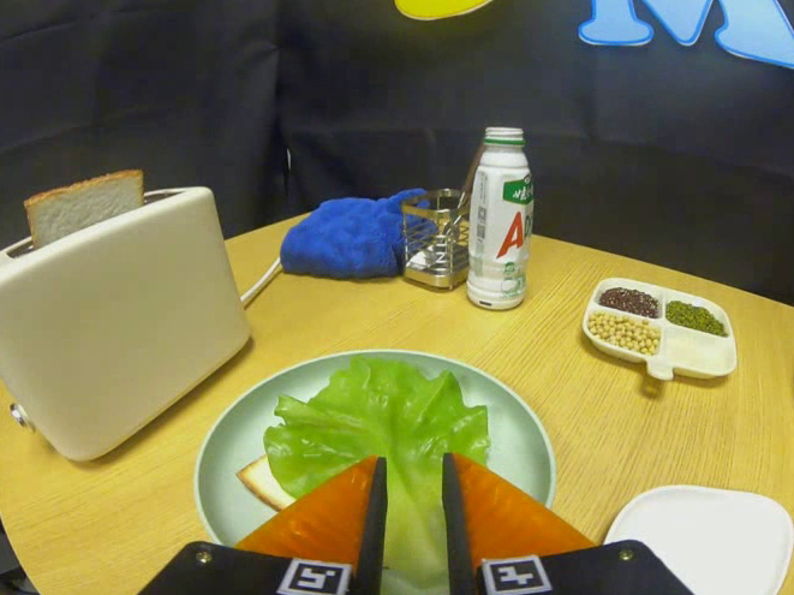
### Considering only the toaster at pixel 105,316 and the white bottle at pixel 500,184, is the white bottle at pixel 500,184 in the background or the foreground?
the background

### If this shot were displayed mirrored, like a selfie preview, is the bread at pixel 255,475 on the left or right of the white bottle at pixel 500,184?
right

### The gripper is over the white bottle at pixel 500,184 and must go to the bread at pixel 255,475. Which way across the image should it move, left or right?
left

